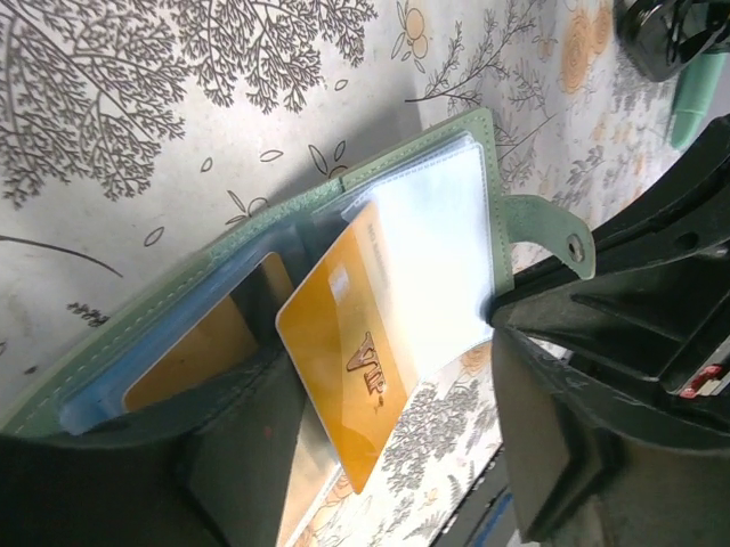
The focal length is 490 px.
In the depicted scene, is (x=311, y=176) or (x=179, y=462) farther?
(x=311, y=176)

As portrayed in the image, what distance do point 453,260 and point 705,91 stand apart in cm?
45.9

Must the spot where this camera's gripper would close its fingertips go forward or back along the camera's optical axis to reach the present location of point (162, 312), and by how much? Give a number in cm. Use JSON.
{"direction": "back", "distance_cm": 3.0}

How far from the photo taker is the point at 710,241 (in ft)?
0.529

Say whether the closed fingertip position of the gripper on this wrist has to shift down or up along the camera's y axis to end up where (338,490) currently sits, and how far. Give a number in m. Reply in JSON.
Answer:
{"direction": "down", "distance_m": 0.068}

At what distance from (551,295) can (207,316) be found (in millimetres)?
131

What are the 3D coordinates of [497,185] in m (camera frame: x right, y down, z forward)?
(0.048, -0.032, 0.172)

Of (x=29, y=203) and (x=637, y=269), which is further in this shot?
(x=637, y=269)

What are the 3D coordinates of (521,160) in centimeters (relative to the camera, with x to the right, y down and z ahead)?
(8.3, -6.0, 25.2)

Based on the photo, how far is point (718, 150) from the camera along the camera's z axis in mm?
173

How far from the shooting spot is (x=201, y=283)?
0.125m

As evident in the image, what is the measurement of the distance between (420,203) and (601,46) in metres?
0.231

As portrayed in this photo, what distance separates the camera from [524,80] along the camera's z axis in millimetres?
232

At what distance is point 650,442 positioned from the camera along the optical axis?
58 mm

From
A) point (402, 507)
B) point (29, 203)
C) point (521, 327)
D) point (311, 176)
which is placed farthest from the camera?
point (402, 507)

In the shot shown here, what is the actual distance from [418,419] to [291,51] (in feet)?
0.561

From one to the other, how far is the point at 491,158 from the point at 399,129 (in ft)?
0.112

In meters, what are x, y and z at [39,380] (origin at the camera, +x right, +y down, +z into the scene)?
(-0.068, 0.022, 0.108)

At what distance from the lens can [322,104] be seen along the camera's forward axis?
14.5 centimetres

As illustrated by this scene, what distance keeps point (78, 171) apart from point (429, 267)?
4.08 inches

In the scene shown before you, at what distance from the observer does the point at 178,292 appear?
12.3 cm

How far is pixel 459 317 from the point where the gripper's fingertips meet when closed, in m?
0.048

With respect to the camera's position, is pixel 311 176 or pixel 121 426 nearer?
pixel 121 426

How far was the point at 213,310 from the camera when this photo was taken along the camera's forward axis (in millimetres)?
121

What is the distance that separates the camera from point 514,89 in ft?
0.749

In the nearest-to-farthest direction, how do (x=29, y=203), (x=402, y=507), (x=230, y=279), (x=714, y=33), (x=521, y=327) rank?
(x=29, y=203) → (x=230, y=279) → (x=521, y=327) → (x=402, y=507) → (x=714, y=33)

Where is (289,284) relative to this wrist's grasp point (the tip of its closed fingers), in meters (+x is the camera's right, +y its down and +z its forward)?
(-0.032, -0.017, -0.011)
